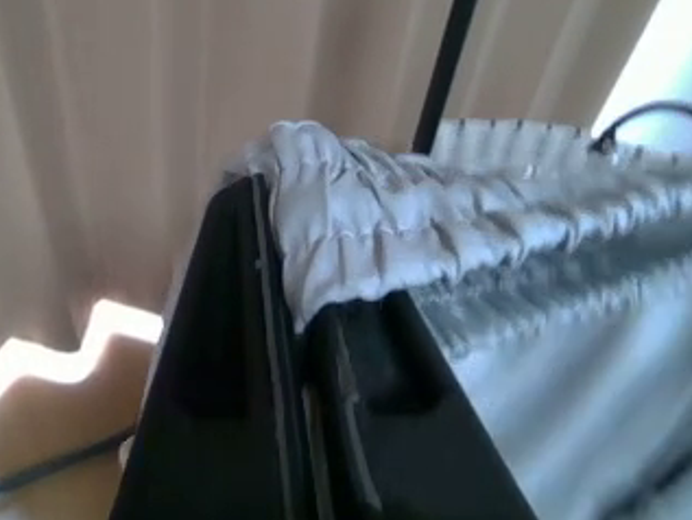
> How far do you reckon the surface at (x=208, y=36) is from the surface at (x=324, y=44)? Report lengths in centimetres. Leave out the unit.
17
> What is the distance between the camera and the surface at (x=208, y=22)? Report lengths in centimetres. Leave out the unit.
85
> Camera distance of the surface at (x=193, y=138)? Report lengths in centimetres. Leave out the unit.
96
> Which one is closer up, the surface at (x=123, y=302) or the surface at (x=208, y=36)?
surface at (x=208, y=36)
> How far away does the surface at (x=324, y=44) sit from the point where this was shot? Report lengths in centimetres. Leave out the unit.
96
> dist the surface at (x=123, y=302) to the surface at (x=101, y=75)? Report lengths in centimetres. Leave out the unit.
45
